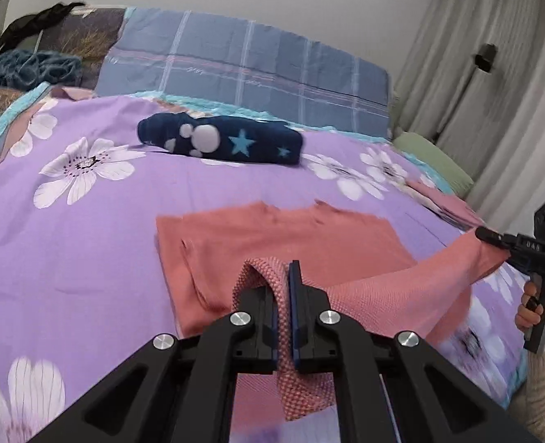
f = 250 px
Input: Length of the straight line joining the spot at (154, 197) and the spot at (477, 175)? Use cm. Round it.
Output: I'd say 149 cm.
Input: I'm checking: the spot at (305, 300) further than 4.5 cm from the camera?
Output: Yes.
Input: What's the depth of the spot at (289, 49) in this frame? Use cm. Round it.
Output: Depth: 100 cm.
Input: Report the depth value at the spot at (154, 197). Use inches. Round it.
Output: 14 in or so.
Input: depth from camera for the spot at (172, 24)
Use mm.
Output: That's 778 mm.
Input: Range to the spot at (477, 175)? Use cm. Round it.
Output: The depth is 104 cm.
